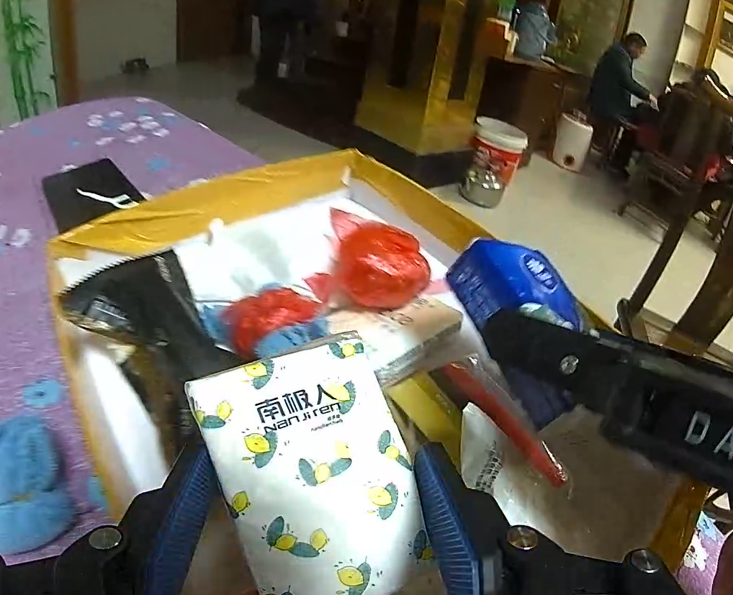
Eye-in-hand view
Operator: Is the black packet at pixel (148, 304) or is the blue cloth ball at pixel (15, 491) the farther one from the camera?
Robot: black packet
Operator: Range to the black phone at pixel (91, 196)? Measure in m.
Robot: 0.320
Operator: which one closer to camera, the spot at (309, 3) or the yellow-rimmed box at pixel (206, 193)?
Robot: yellow-rimmed box at pixel (206, 193)
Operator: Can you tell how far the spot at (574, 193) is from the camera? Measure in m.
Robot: 2.700
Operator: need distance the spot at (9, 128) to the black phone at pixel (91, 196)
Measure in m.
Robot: 0.352
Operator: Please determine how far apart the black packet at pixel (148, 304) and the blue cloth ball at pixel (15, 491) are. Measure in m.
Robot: 0.102
